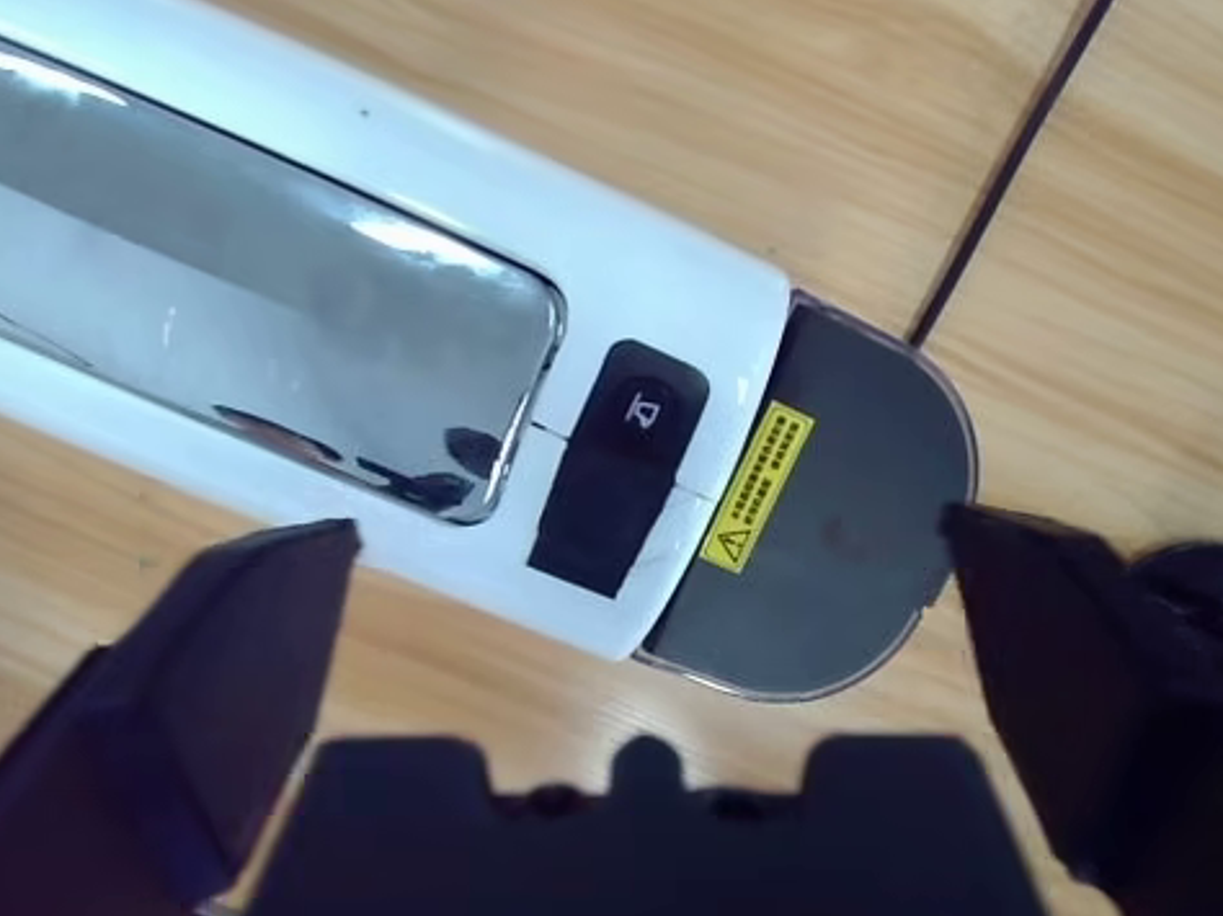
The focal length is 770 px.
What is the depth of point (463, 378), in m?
0.14
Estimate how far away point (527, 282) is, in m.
0.14
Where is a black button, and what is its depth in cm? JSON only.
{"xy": [615, 460], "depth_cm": 14.3}
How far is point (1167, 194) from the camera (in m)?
0.34
